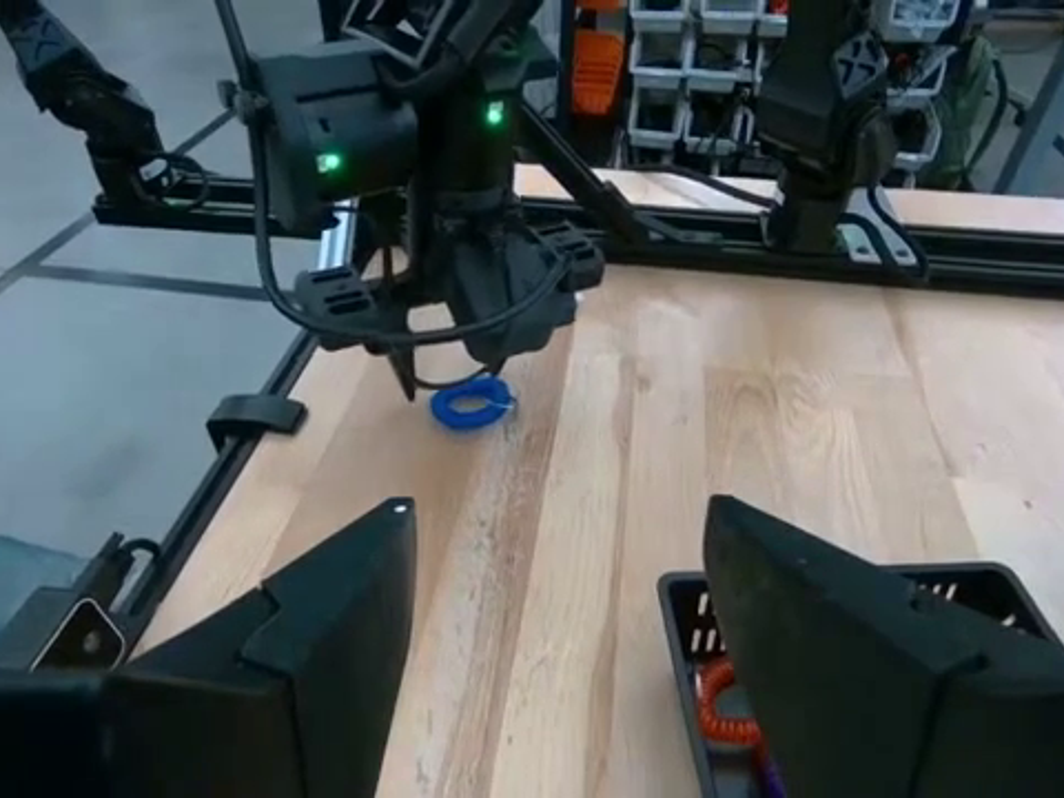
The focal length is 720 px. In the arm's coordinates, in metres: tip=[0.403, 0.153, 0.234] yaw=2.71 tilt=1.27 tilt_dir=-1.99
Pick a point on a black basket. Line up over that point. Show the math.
Black basket: pixel (980, 586)
Where the gripper would land: below the image
Offset right in the image: about 0.194 m
Offset up in the image: about 0.121 m
Image right, in the arm's axes = (cos(yaw), sin(yaw)) = (cos(2.71), sin(2.71)) = (-0.908, 0.418)
Image up, in the arm's axes = (-sin(yaw), cos(yaw)) = (-0.418, -0.908)
Move = offset right * image right + offset up * image up = 0.194 * (-0.908, 0.418) + 0.121 * (-0.418, -0.908) = (-0.227, -0.029) m
New position = tip + move = (0.403, 0.153) + (-0.227, -0.029) = (0.176, 0.124) m
Distance to move = sqrt((-0.227)^2 + (-0.029)^2) = 0.229 m
Already lined up (within 0.02 m)? 0.229 >= 0.02, so no
